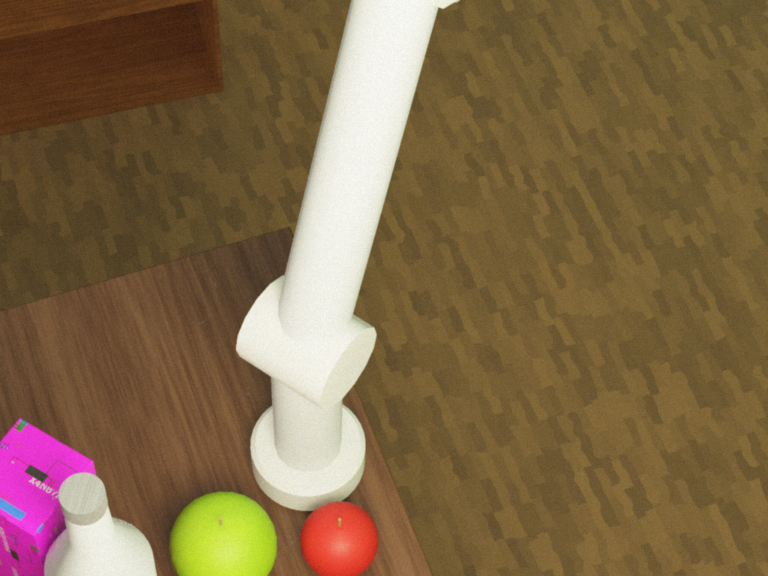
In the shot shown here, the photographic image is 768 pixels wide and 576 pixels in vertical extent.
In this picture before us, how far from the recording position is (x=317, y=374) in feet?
4.685

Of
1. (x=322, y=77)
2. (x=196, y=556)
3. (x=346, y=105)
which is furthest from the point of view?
(x=322, y=77)

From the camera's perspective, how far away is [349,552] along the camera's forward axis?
5.040 feet

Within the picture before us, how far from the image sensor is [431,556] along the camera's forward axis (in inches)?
94.54

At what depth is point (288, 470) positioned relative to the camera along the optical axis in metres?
1.589

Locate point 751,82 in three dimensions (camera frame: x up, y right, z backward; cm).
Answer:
(29.1, 52.0, -280.0)

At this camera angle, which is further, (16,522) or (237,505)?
(237,505)

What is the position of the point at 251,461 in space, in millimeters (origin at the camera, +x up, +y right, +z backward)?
(-142, -108, -1622)

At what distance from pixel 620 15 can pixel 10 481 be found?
5.511 feet

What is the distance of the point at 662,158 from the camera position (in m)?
2.725

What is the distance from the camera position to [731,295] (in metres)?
2.610

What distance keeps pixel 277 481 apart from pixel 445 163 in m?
1.185

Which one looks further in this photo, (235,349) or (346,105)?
(235,349)

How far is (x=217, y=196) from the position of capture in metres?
2.673

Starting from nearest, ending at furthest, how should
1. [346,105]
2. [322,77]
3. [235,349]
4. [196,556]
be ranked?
[346,105]
[196,556]
[235,349]
[322,77]

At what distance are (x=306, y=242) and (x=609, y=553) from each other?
1.140 m

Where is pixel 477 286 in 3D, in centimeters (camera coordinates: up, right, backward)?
(0.2, 12.3, -260.8)

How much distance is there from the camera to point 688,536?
242.4 centimetres

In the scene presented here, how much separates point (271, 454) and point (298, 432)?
7.2cm

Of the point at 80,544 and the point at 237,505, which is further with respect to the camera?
the point at 237,505

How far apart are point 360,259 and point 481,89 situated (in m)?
1.426

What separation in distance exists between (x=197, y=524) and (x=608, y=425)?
1073 millimetres

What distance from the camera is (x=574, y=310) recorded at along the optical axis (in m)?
2.592
